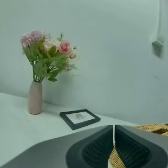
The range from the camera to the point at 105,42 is 0.438 meters.
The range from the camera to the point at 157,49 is 0.412 meters.
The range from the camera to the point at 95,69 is 0.453 meters.
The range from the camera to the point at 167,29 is 0.388 meters.
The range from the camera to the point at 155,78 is 0.431 meters.
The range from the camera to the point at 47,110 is 0.396 meters.
